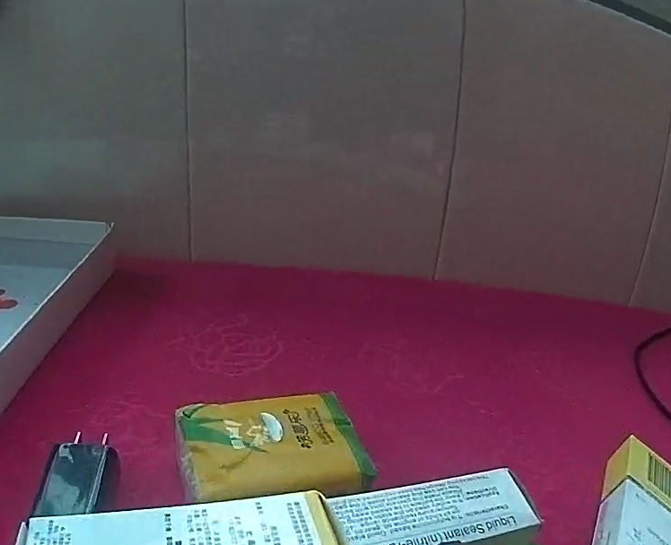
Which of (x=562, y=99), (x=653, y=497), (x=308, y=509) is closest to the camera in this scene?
(x=308, y=509)

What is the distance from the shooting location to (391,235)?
437 mm

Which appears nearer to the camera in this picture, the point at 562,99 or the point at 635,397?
the point at 635,397

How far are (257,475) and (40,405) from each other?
13.6 centimetres

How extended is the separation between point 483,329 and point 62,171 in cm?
34.1

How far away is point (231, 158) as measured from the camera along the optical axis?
0.41 meters

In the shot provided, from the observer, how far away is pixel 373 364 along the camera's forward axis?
0.33m

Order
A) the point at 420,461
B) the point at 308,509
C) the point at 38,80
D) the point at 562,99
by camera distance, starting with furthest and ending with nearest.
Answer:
the point at 562,99, the point at 38,80, the point at 420,461, the point at 308,509

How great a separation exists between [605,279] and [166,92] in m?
0.39

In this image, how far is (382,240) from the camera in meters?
0.44

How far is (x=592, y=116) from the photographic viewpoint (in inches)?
15.92

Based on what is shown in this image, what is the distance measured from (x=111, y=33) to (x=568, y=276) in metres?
0.41

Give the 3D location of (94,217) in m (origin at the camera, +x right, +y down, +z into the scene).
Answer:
(-0.190, -0.050, 0.415)

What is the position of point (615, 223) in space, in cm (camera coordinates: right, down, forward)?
(24.7, -5.3, 43.9)

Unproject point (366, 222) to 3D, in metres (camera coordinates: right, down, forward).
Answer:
(0.025, -0.039, 0.432)

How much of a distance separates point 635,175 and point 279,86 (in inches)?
11.84

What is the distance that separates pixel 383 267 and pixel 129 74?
0.803 feet

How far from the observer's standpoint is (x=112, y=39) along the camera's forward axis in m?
0.36

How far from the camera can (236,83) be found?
38.5cm

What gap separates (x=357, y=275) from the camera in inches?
17.29

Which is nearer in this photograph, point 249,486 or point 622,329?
point 249,486

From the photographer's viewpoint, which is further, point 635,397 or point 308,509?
point 635,397

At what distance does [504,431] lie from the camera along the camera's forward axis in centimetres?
28.5
